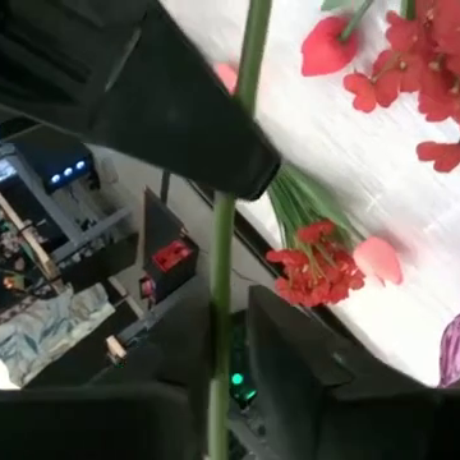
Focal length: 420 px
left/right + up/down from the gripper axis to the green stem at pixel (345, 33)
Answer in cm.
You'd move 9.2 centimetres to the right and 8.7 centimetres up.

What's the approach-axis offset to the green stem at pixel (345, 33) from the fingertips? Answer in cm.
That'd be 20.7 centimetres.

